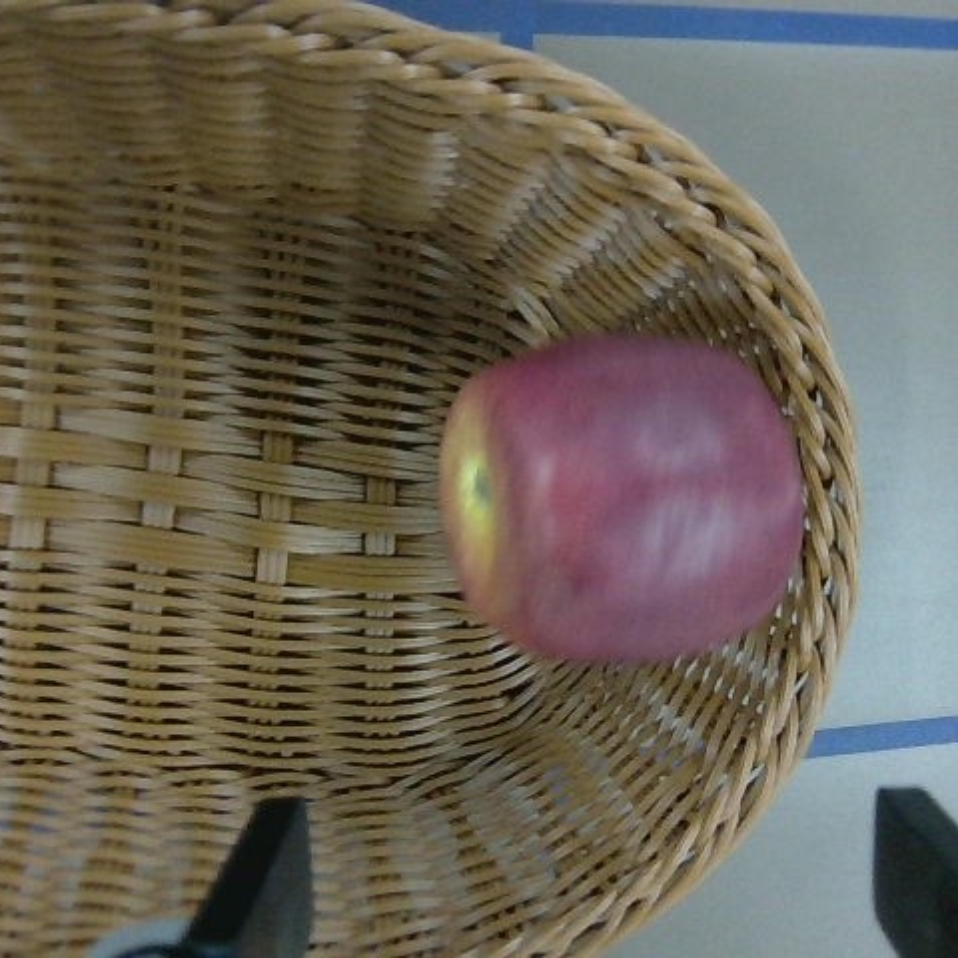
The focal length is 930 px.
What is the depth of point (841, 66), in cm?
30.0
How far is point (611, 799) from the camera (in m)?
0.27
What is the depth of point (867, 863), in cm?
34.3
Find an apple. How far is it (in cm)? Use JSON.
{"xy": [621, 434], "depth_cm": 22.0}
